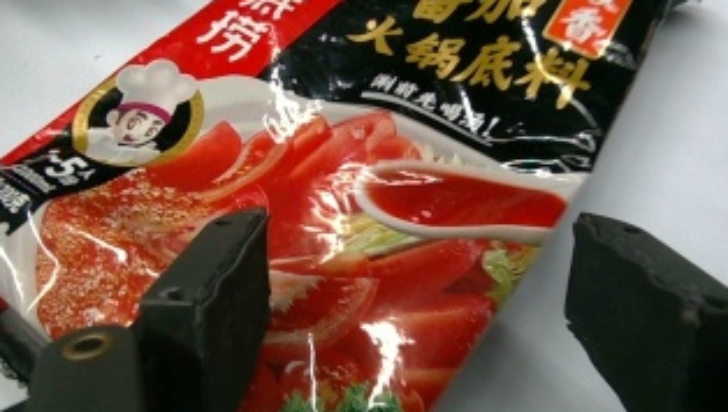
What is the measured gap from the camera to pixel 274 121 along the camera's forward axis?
0.148 m

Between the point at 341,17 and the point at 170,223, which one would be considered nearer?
the point at 170,223

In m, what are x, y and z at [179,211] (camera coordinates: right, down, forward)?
(-0.044, 0.001, 0.121)

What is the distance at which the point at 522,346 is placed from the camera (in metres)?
0.123

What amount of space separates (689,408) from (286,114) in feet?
0.393

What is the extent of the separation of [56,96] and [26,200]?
0.367 ft

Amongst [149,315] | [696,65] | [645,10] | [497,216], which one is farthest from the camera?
[696,65]

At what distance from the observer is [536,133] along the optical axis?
131mm

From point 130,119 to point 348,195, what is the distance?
0.252 ft

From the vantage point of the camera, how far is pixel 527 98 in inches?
5.38

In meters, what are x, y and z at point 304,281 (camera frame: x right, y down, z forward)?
(-0.012, 0.016, 0.106)

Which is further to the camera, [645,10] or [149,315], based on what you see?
[645,10]

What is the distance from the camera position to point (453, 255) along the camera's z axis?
0.108 metres

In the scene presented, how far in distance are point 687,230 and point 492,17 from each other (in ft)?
0.273

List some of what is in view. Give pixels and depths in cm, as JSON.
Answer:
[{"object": "red sauce packet", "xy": [367, 172], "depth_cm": 13.1}]

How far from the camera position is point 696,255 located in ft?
0.423

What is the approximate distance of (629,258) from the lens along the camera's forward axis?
0.077m

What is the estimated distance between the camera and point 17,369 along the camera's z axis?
92 mm
